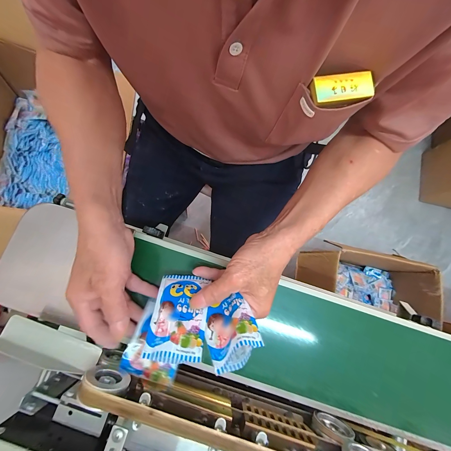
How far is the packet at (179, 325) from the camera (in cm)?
26.3
